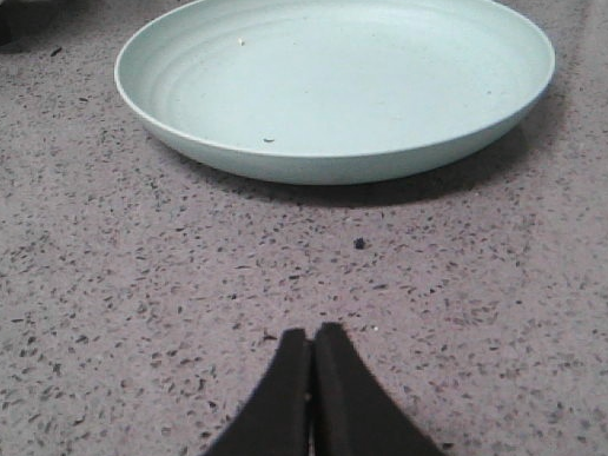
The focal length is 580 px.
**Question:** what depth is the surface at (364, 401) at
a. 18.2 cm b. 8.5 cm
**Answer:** b. 8.5 cm

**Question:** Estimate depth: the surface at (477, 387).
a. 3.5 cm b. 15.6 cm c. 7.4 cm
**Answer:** b. 15.6 cm

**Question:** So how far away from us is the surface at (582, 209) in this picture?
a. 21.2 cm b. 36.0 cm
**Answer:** a. 21.2 cm

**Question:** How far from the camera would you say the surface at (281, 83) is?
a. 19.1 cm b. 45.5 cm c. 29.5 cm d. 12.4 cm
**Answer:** c. 29.5 cm

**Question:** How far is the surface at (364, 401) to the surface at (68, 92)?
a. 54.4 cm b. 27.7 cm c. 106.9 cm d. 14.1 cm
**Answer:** b. 27.7 cm

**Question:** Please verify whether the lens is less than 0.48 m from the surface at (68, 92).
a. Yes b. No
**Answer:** a. Yes

